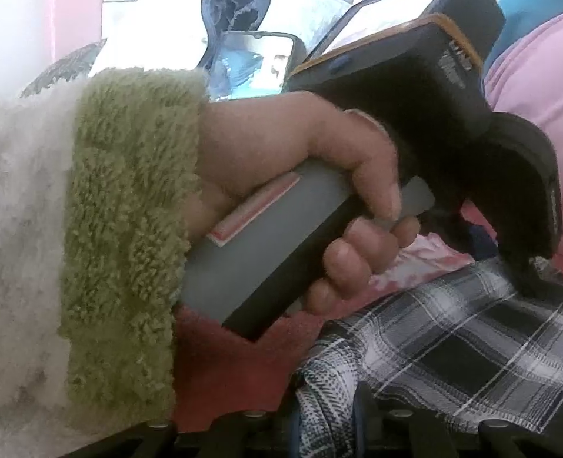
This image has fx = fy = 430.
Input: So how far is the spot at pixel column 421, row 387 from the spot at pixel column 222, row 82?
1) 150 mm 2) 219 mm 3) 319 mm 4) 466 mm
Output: 3) 319 mm
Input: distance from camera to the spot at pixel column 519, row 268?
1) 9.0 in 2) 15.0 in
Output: 1) 9.0 in
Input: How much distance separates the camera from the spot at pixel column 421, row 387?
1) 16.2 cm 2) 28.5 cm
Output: 1) 16.2 cm
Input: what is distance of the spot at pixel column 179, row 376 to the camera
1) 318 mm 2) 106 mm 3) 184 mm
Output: 3) 184 mm
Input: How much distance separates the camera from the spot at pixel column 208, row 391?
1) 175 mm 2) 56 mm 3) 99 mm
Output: 1) 175 mm
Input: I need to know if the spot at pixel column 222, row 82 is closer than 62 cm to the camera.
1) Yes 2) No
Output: 1) Yes
